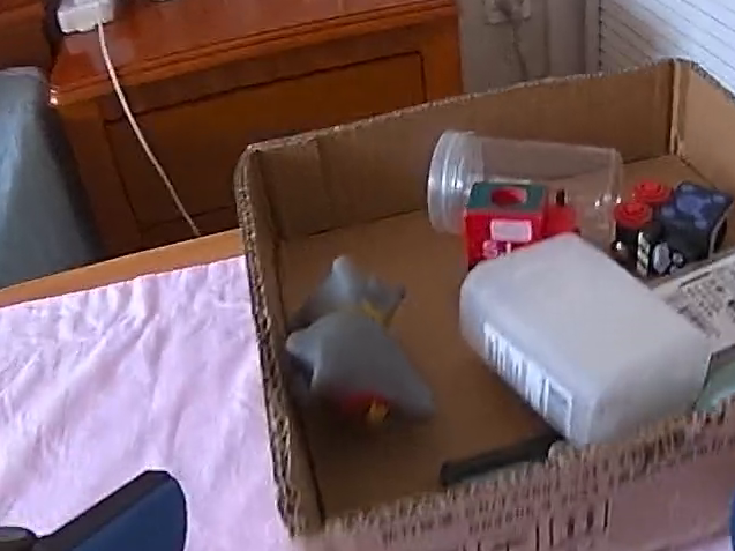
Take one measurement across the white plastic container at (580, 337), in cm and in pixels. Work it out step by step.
True size: about 6.6 cm
Edge pixels: (528, 403), (633, 276)
Size in pixels = sqrt((633 - 528)^2 + (403 - 276)^2) = 165 px
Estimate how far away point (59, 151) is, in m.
0.920
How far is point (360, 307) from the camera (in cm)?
34.2
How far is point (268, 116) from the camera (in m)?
0.963
